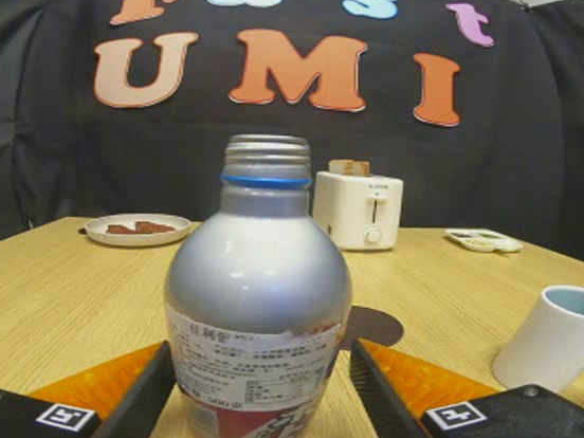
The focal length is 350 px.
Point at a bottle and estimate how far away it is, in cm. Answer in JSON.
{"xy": [257, 312], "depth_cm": 9.6}
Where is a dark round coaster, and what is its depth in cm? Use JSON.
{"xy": [373, 325], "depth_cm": 28.0}
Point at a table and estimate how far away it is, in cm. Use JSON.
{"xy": [12, 312], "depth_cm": 25.3}
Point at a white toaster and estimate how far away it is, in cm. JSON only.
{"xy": [359, 207], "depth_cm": 52.7}
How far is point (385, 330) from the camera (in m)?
0.271
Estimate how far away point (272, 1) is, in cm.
63.4
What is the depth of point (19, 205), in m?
0.757
